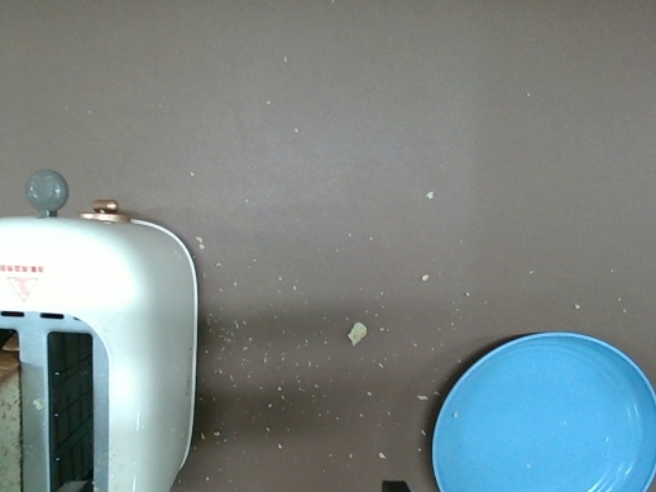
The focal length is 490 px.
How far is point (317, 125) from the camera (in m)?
0.40
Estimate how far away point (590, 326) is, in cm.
42.7
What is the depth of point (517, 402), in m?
0.43
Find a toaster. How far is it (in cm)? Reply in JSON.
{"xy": [95, 289], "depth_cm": 26.0}
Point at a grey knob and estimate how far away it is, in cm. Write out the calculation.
Position in the image: (47, 187)
Edges: (33, 173), (61, 206)
Size in pixels = sqrt((61 - 33)**2 + (206 - 173)**2) = 43 px
Real size ~ 2.4 cm
Distance = focal length * real size / size in pixels = 490 * 2.4 / 43 = 27.3 cm
